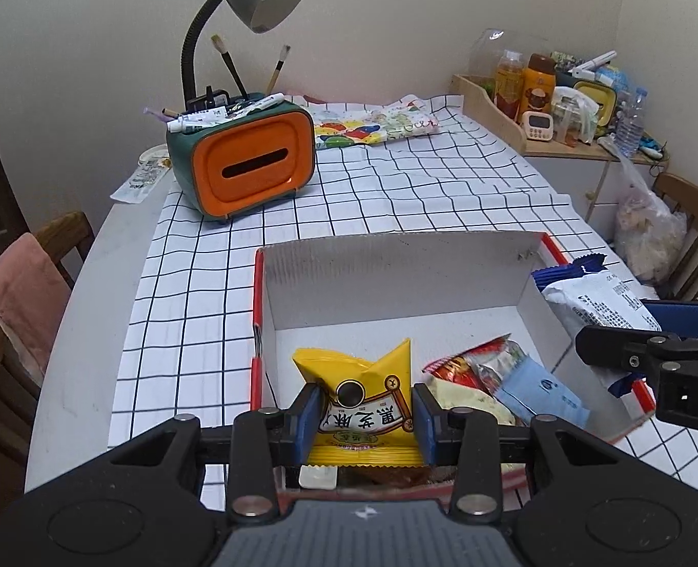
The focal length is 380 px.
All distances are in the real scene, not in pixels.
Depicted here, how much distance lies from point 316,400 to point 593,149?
37.85 inches

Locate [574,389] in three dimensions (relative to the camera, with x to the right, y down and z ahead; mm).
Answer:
(211, 98, 306)

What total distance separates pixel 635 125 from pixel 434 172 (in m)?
0.626

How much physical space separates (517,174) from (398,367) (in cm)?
64.5

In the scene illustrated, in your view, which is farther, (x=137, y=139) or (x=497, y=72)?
(x=137, y=139)

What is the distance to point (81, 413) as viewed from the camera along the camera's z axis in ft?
1.024

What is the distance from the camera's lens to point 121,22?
0.604m

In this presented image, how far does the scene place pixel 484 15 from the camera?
2.541 ft

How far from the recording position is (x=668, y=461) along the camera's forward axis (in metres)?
0.262

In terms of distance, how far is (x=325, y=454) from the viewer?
13.8cm

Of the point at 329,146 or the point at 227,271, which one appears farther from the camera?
the point at 329,146

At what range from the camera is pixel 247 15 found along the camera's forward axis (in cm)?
48.0

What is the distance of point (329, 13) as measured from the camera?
738mm

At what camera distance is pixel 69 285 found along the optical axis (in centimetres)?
57.9

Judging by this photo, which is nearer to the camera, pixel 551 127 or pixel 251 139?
pixel 251 139

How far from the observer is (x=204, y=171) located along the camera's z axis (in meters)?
0.463

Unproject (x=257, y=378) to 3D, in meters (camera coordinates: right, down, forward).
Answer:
(-0.059, 0.060, 0.235)

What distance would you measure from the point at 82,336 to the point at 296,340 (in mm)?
274

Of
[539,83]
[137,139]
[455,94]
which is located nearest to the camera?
[539,83]

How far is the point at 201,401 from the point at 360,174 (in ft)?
1.497

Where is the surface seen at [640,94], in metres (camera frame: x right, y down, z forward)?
(0.726, -0.492, 0.671)

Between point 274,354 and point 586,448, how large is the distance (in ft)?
1.026

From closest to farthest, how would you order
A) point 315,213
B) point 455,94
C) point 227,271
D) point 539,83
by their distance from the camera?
point 227,271 → point 315,213 → point 539,83 → point 455,94
